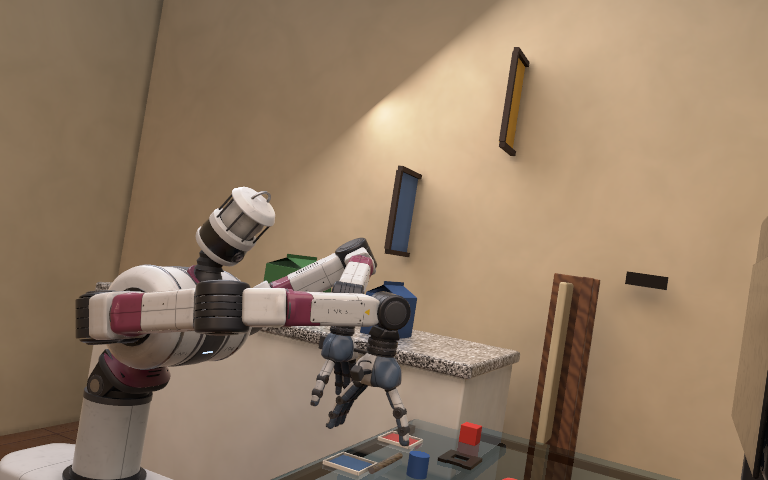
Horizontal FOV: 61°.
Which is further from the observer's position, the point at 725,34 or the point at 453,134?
the point at 453,134

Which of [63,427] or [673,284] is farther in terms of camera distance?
[63,427]

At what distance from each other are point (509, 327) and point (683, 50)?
133.7 centimetres

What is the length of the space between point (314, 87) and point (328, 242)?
81.4 centimetres

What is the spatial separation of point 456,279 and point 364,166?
2.403 feet

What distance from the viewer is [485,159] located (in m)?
2.935

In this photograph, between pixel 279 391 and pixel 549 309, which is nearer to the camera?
pixel 279 391

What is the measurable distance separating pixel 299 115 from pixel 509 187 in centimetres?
119.5

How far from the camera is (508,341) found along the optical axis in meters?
2.819

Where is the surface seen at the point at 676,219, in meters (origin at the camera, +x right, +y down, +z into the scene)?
(1.160, -0.081, 2.576)

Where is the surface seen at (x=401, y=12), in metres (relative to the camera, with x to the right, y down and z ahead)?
(0.086, -1.115, 3.184)

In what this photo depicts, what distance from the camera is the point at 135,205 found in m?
3.829

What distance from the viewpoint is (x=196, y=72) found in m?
3.716

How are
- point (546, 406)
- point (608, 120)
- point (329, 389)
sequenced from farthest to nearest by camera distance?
point (608, 120) > point (546, 406) > point (329, 389)

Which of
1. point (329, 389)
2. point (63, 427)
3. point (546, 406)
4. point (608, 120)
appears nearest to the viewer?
point (329, 389)

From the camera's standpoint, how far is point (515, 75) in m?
2.716

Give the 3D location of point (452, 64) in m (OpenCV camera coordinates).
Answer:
(0.321, -0.822, 3.044)

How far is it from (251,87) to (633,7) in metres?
1.952

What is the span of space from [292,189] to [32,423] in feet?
6.173

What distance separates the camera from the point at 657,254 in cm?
259.4

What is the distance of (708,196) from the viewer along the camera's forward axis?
253.4cm

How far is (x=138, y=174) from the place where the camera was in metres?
3.840

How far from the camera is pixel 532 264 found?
2.803m
